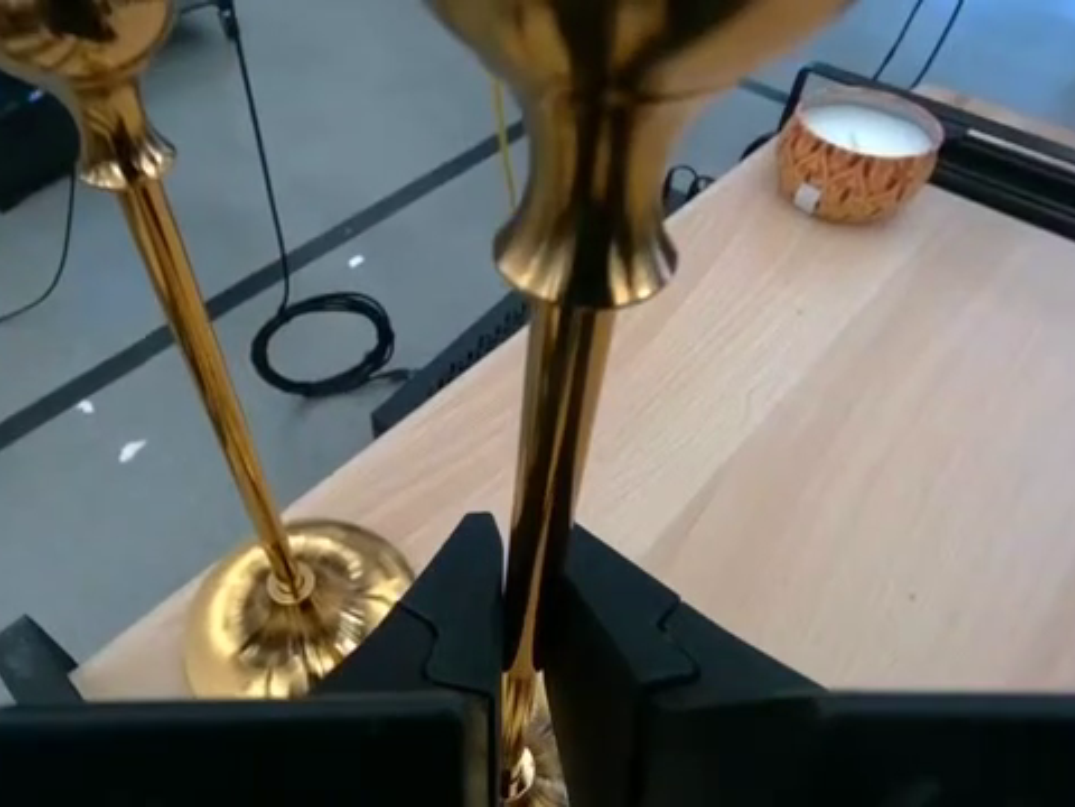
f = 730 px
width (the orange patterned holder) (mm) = 60
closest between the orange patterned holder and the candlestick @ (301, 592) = candlestick
